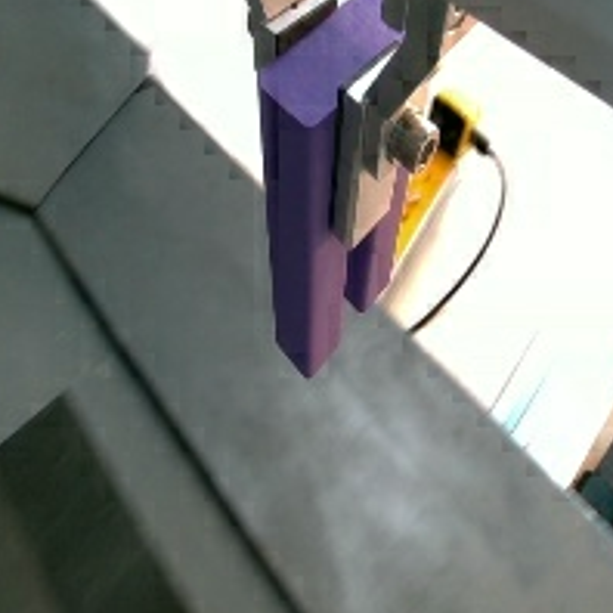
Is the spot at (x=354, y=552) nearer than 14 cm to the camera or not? no
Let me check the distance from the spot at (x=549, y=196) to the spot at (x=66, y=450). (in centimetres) The distance is about 47.5 cm.
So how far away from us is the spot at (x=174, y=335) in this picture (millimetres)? Somewhere near 402 mm.
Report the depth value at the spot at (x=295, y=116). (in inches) The camera is 4.6 in from the spot at (x=295, y=116).
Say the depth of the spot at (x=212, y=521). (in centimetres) Maybe 32.6 cm.
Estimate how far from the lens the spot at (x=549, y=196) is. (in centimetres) Estimated at 50.0 cm.
